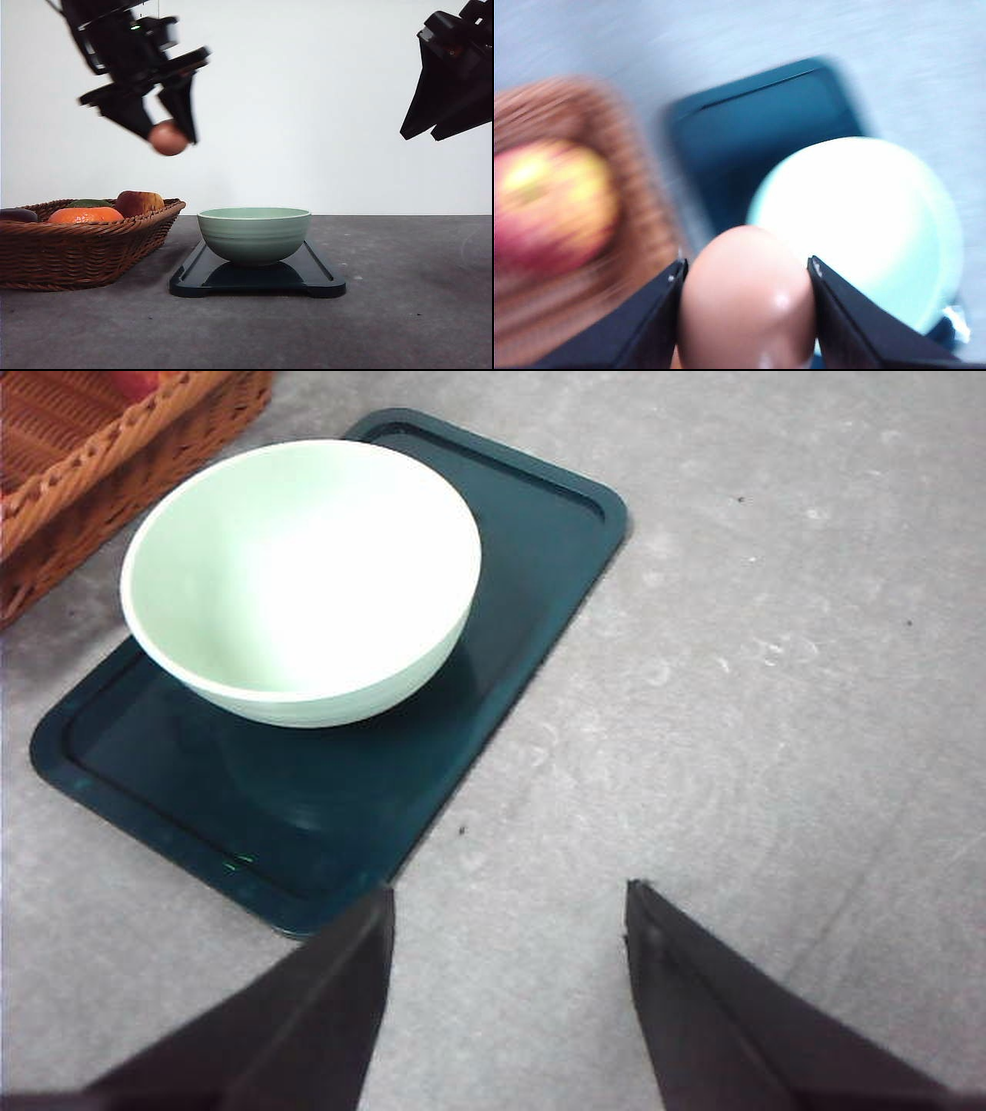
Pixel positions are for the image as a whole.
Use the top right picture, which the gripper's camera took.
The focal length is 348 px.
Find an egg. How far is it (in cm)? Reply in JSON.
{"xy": [747, 299], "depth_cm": 9.4}
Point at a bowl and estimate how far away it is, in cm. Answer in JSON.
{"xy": [865, 232], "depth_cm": 28.1}
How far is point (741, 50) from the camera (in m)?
0.314
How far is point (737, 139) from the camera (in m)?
0.289
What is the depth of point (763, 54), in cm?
31.7
